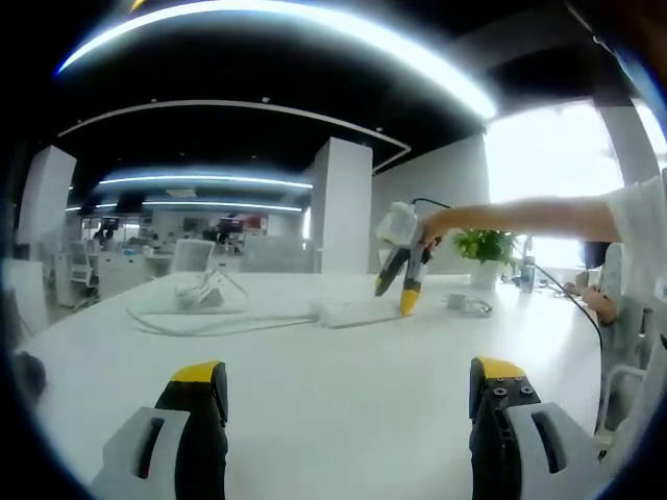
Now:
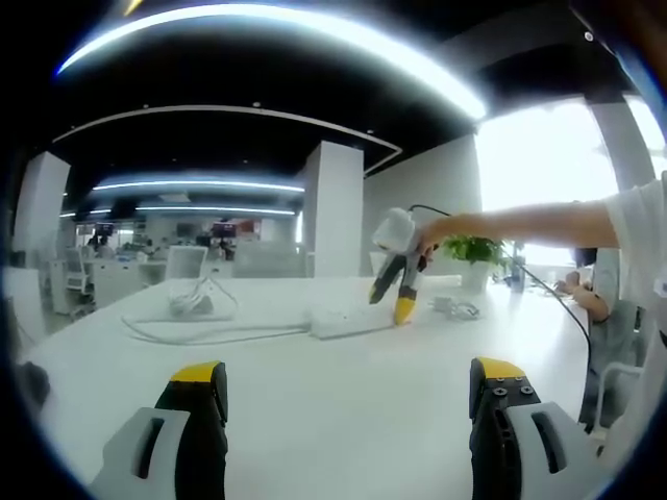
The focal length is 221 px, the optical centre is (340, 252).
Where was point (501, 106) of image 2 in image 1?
[511, 106]
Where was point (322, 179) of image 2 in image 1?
[331, 176]
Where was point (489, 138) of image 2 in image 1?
[498, 138]
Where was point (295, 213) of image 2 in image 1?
[302, 209]
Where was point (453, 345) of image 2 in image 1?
[470, 341]
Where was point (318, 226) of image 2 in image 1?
[326, 223]
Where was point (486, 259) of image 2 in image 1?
[495, 259]
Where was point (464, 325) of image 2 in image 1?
[478, 322]
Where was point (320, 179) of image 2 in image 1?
[329, 176]
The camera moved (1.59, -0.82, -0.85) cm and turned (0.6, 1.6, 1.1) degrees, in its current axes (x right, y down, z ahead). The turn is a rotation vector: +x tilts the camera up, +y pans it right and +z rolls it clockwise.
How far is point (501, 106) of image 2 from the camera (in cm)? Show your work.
Same point in image 1: (511, 106)
Lens distortion: too large to triangulate
Depth by eye ~ 137.4 cm
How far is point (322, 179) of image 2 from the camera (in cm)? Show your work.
Same point in image 1: (331, 176)
Lens distortion: small
With the camera's turn undone = (331, 176) rotated by (-0.6, -1.6, -1.1) degrees = (323, 179)
Parallax in x = 323 - 322 = 1 px, too small to triangulate
Depth by eye ~ 279.2 cm
